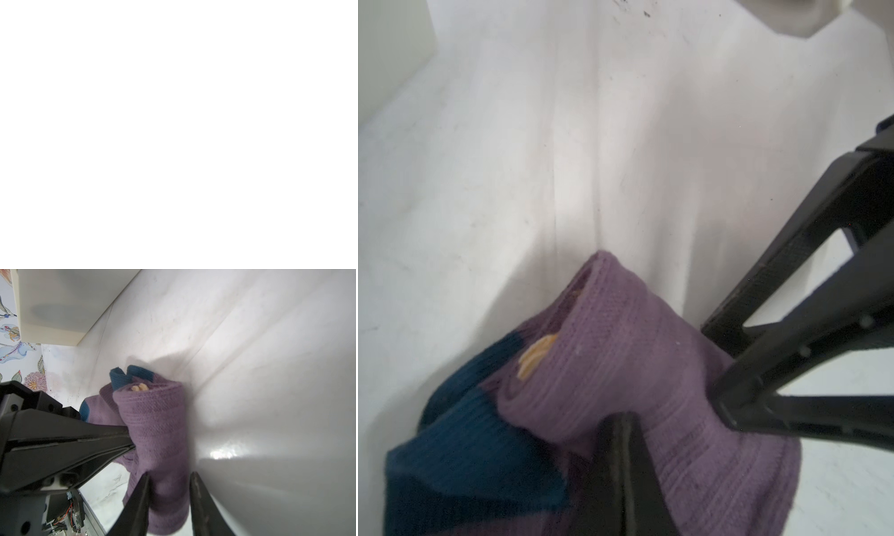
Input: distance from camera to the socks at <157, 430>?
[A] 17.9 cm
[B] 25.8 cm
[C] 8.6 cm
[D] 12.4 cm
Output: C
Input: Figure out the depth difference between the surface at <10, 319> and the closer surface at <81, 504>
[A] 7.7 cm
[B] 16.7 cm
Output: B
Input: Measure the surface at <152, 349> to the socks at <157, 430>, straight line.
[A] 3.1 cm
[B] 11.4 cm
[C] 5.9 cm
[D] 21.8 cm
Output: C
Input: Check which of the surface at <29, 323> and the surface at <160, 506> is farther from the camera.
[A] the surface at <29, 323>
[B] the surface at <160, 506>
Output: A
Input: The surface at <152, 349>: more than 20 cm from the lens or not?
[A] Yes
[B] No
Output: B
